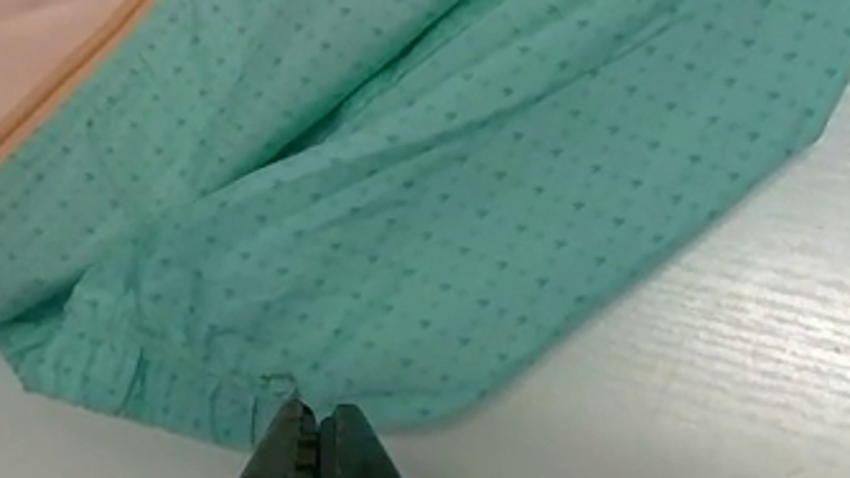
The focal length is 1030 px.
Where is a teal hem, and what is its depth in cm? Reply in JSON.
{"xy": [243, 367], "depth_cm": 24.6}
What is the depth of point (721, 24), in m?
0.230
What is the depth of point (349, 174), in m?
0.242
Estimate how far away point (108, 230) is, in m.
0.263
